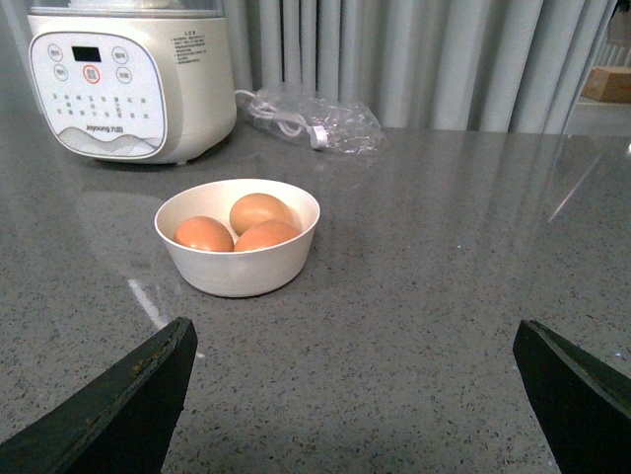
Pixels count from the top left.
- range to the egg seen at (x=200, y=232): 10.5 inches
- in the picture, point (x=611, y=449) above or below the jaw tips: Below
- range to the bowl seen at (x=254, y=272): 10.0 inches
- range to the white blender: 16.0 inches
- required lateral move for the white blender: Left
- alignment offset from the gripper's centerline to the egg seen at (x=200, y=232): 3.4 inches to the left, then 2.3 inches down
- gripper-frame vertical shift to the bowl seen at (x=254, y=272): 2.9 inches down
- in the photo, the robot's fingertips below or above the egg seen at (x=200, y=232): Below
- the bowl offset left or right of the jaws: 1.9 inches to the left
